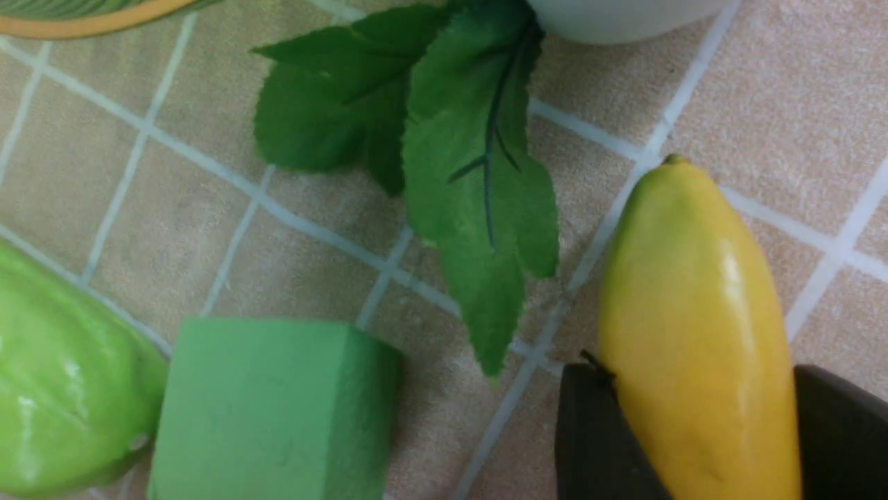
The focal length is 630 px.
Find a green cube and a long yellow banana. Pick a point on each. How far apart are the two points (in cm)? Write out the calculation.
Green cube: at (277, 410), depth ≈ 10.7 cm
Long yellow banana: at (701, 313), depth ≈ 9.4 cm
Difference across the image ≈ 6.9 cm
Depth difference = 10.7 - 9.4 = 1.3 cm
Distance = √(difference across the image² + depth difference²) = √(6.9² + 1.3²) = 7.0 cm
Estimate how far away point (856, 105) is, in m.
0.113
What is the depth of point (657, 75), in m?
0.123
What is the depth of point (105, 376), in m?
0.131
